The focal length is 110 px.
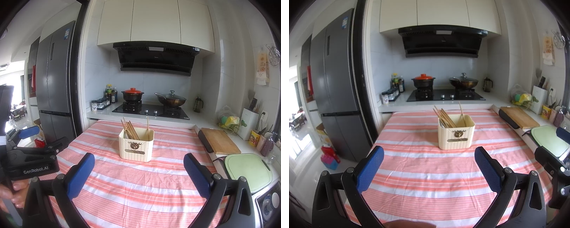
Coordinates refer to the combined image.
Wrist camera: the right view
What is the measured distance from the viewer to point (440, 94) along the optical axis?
3.729ft

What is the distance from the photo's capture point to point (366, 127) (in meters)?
0.91

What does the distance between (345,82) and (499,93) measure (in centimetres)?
157.5

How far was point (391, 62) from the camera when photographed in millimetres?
1172

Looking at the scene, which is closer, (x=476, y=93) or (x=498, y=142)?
(x=498, y=142)

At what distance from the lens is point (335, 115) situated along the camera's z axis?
0.88 m

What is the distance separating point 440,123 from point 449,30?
901 millimetres

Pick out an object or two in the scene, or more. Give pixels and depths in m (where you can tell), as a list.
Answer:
- striped tablecloth (429,175): 0.370 m
- grey fridge (334,98)
- stove (445,95): 1.068 m
- cream ribbed utensil holder (456,137): 0.460 m
- pan (464,83): 0.960 m
- wooden cutting board (519,116): 0.570 m

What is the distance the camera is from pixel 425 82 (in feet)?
3.40

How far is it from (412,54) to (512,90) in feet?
3.85

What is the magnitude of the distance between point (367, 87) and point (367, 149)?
27.60 inches

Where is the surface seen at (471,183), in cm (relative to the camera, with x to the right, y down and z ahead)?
(15.7, 24.6, 31.9)

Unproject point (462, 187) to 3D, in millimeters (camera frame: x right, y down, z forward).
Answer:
(118, 252, 309)

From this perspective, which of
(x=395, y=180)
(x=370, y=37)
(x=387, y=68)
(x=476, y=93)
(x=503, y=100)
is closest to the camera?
(x=395, y=180)

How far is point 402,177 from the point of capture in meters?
0.36

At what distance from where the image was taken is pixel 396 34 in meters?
0.91

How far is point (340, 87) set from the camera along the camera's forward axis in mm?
744

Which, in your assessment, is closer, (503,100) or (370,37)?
(370,37)
